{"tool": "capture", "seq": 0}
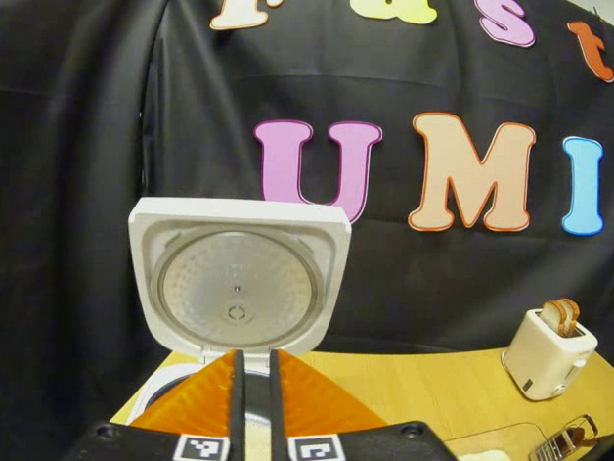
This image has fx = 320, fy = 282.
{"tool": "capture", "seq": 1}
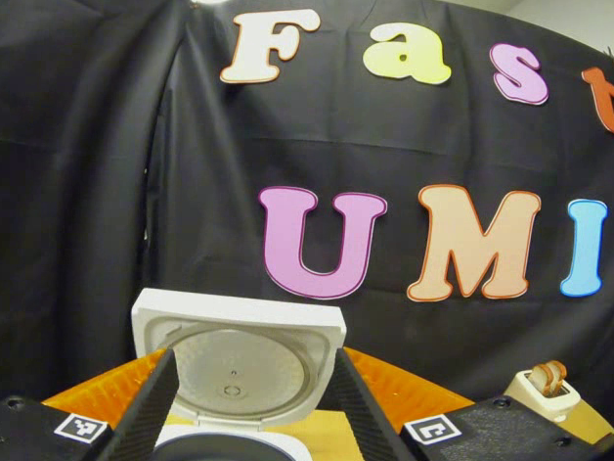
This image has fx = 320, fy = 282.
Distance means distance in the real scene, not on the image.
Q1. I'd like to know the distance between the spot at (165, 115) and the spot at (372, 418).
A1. About 31.4 inches, straight-line.

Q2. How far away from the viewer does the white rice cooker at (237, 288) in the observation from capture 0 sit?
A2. Looks like 12.7 inches.

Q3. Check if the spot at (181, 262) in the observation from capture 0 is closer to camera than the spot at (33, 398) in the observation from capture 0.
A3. yes

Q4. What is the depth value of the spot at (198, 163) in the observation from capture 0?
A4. That's 27.1 inches.

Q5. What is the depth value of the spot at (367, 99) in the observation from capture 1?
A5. That's 26.2 inches.

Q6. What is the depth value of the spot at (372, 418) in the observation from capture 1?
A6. The spot at (372, 418) in the observation from capture 1 sits about 3.5 inches away.

